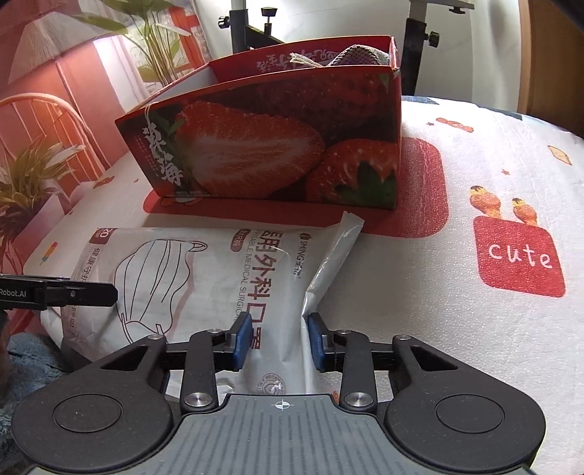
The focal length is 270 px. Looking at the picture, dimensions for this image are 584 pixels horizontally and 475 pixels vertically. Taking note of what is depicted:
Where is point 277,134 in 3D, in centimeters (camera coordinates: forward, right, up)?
(21.1, -0.1, 10.0)

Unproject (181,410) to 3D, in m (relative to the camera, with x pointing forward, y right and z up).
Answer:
(0.054, -0.023, -0.037)

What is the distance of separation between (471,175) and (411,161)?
0.072 metres

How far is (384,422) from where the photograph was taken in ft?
0.160

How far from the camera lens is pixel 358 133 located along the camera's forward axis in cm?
18.4

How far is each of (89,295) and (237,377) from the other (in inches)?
5.10

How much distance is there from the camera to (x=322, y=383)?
5.10 inches

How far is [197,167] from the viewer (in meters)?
0.276

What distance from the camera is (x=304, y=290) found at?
0.153 meters

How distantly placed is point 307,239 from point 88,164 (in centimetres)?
56.7

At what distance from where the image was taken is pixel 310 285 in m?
0.152

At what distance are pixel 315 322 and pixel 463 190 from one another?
220 mm

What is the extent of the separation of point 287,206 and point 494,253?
19.8cm

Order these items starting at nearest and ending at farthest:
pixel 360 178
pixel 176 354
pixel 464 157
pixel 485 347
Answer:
pixel 176 354 → pixel 485 347 → pixel 360 178 → pixel 464 157

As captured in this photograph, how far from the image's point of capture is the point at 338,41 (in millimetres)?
288

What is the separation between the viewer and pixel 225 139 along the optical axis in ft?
0.761

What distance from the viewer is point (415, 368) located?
0.066 meters

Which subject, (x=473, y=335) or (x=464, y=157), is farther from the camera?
(x=464, y=157)

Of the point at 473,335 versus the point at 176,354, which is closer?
the point at 176,354

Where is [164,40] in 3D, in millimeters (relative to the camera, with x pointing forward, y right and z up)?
(531, -318, 601)

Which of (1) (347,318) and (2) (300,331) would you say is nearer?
(2) (300,331)

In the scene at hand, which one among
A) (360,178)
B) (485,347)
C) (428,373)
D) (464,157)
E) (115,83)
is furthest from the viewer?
(115,83)

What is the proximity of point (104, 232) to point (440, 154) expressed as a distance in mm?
381
